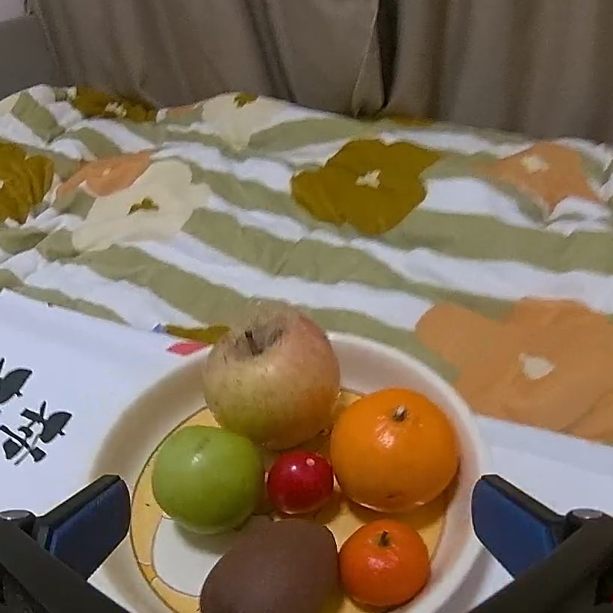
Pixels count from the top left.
If the large orange seen at x=394, y=449 tows the green apple seen at x=207, y=481 behind it, which way is the pair heading in the image, right or left? -> Right.
An instruction says 'move ___ from the green apple seen at x=207, y=481 to reach the large orange seen at x=394, y=449' in the camera's view. Which word would make it wrong, right or left? -> Left.
If the plate seen at x=467, y=443 were knocked straight sideways toward the closer of the photo's left and right edges, which edge would it head for, right or left? -> Right.
Which of the small orange seen at x=383, y=563 or the kiwi could be slid left, as the camera sees it, without getting any closer to the other? -> The kiwi.
If the kiwi were shoved sideways into the small orange seen at x=383, y=563, which side of the kiwi would take the hit, right or left, as the camera sees it? -> Right.
Pulling the plate seen at x=467, y=443 to centre it in the picture: is the leading edge its left or right side? -> Left.
